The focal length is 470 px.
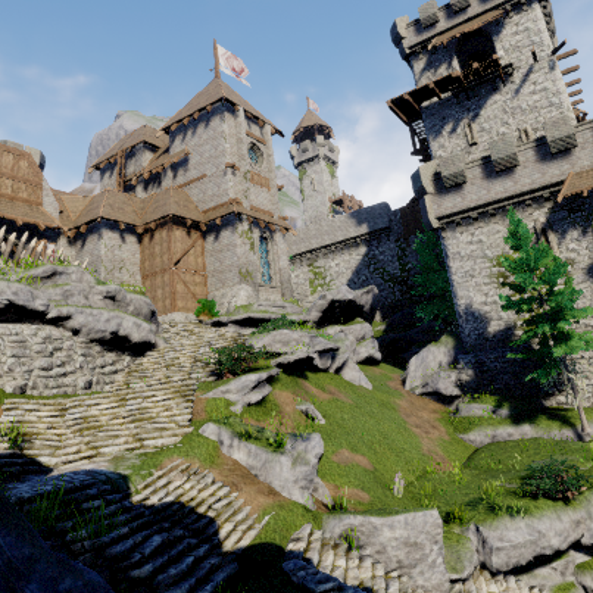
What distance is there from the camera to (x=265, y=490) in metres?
13.4

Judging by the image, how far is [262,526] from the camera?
39.7 feet

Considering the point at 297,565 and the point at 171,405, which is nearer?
the point at 297,565

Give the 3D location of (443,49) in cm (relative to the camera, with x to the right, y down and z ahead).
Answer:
(1146, -1924, 3383)

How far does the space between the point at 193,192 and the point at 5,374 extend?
2148cm

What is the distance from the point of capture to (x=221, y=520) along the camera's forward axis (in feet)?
39.0

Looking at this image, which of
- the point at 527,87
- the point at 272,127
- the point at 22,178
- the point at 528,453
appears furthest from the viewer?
the point at 272,127

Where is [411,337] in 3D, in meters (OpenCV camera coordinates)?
(9.53, 3.23, 38.49)

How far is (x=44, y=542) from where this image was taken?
8.55 meters

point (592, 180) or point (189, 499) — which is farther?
point (592, 180)

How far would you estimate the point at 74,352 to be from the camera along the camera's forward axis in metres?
19.4

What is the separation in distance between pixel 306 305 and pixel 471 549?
35.9 m

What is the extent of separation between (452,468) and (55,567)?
15747 millimetres

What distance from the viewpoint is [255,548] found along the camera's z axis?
37.0 ft

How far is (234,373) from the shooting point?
19.8 m

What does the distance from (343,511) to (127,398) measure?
26.5 feet

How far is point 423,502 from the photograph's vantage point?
52.5 feet

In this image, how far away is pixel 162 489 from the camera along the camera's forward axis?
12.4m

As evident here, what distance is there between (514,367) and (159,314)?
71.1ft

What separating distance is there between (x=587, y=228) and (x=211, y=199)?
24.5 m

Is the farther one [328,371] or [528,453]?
[328,371]

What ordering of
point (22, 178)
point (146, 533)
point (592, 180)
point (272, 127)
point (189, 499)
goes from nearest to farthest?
point (146, 533) < point (189, 499) < point (592, 180) < point (22, 178) < point (272, 127)

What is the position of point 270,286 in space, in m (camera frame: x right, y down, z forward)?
(-1.78, -0.90, 34.39)
